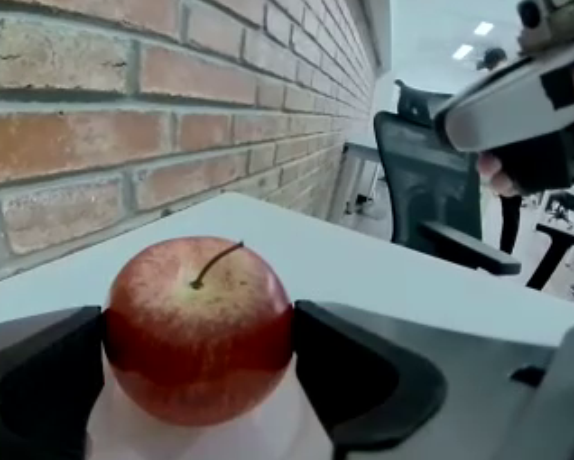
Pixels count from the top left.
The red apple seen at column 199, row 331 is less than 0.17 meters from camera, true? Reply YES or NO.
YES

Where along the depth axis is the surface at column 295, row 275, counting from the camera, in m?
0.248

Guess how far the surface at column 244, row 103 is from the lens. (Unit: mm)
363

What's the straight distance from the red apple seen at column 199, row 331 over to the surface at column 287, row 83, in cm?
51.9

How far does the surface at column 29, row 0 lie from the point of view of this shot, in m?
0.077

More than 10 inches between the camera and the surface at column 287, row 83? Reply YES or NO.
YES

